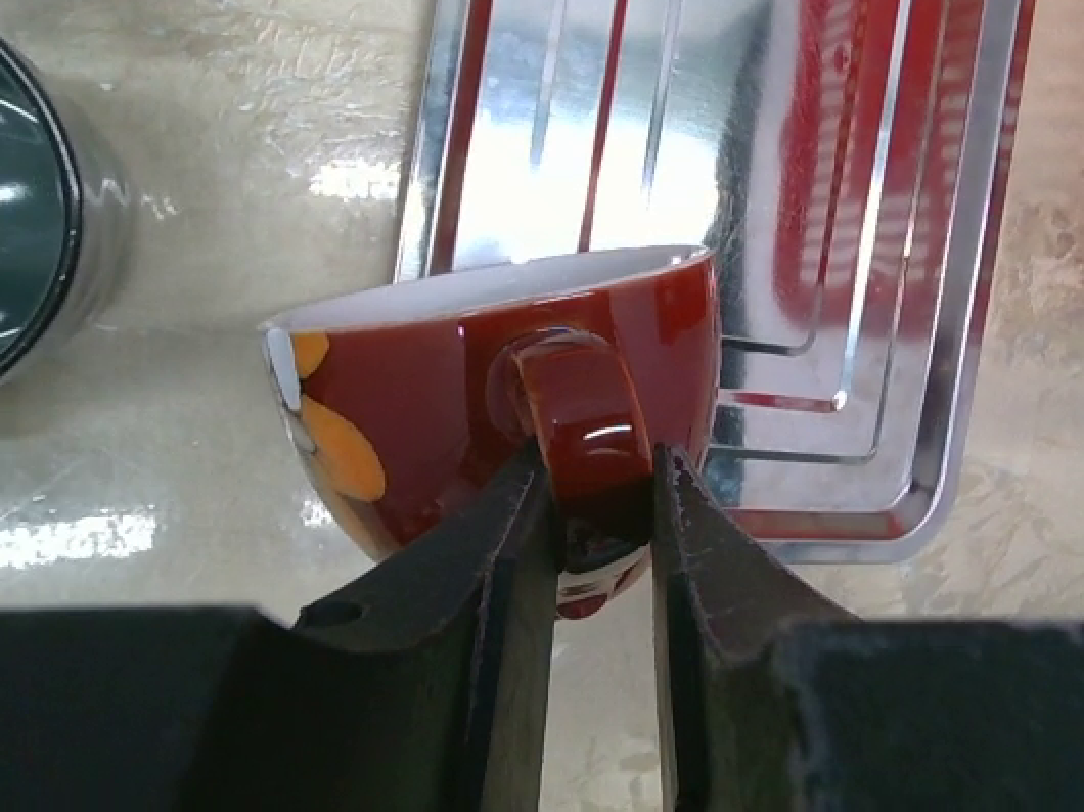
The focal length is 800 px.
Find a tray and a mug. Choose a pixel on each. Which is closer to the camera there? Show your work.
Tray: pixel (741, 43), depth ≈ 31.0 cm
Mug: pixel (414, 387), depth ≈ 14.0 cm
Depths: 14.0 < 31.0
Answer: mug
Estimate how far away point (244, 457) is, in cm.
24.9
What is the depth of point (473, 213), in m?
0.271
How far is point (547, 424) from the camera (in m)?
0.124
